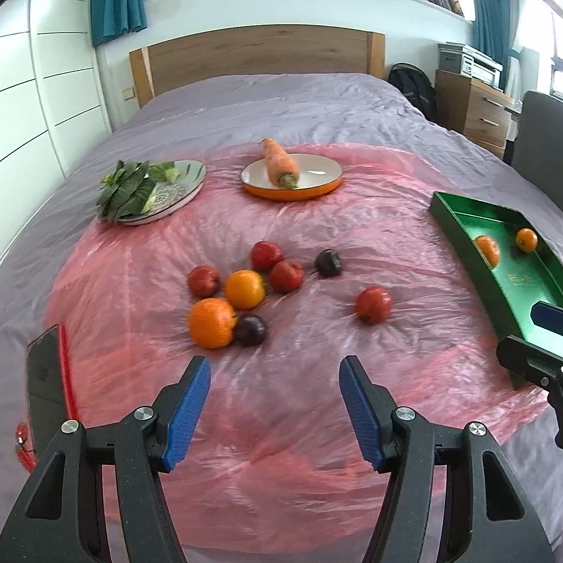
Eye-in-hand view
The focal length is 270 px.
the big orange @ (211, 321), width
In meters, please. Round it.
0.04 m

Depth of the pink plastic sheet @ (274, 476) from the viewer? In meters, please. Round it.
0.15 m

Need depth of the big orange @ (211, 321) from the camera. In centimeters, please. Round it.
21 cm

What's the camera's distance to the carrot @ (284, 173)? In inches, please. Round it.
14 in

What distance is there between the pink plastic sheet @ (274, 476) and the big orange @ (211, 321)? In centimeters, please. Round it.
13 cm

